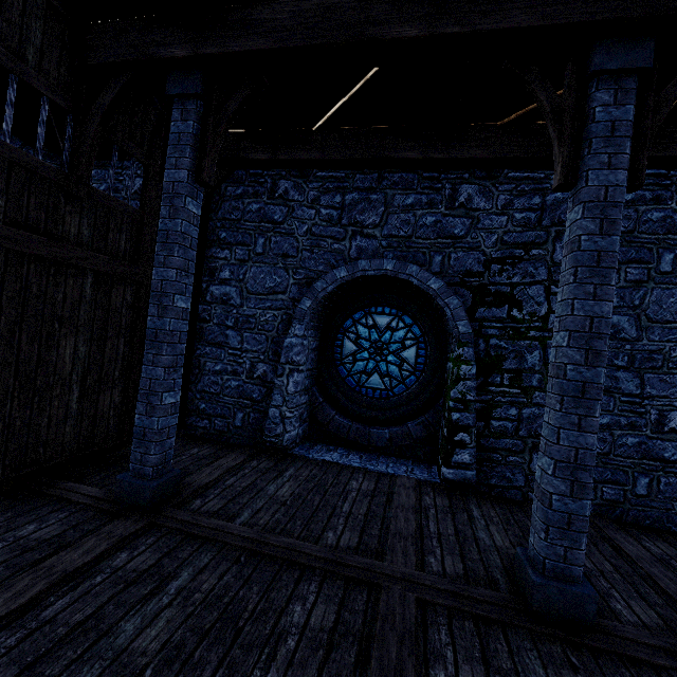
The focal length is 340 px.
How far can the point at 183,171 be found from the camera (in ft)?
13.6

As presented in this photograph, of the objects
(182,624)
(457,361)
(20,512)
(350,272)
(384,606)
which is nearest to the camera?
(182,624)

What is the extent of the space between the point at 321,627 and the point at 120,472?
3.89m

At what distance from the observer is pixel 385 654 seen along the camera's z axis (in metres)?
2.56

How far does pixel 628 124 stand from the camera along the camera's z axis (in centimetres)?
313

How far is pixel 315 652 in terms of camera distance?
100 inches

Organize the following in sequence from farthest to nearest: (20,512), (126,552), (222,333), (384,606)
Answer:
(222,333) → (20,512) → (126,552) → (384,606)

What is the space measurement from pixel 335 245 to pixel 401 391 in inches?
132

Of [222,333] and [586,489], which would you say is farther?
[222,333]

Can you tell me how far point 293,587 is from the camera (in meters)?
3.18

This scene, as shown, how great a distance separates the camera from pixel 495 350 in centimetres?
589

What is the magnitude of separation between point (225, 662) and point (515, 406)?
524cm

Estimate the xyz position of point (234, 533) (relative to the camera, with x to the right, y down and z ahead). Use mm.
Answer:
(-1178, 2207, 3828)

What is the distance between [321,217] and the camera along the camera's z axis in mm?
6676

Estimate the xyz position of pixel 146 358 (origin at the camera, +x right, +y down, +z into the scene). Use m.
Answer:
(-2.38, 0.24, 4.20)

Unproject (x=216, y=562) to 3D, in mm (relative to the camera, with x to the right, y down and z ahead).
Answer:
(-1224, 2241, 3391)

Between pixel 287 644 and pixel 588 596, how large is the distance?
2.65 metres

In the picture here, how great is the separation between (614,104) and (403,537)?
5040mm

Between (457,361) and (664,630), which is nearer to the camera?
(664,630)

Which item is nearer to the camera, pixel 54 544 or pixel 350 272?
pixel 54 544

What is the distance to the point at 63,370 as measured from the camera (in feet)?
15.0

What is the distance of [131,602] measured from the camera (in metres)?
2.80

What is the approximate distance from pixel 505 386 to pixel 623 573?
2.73 m
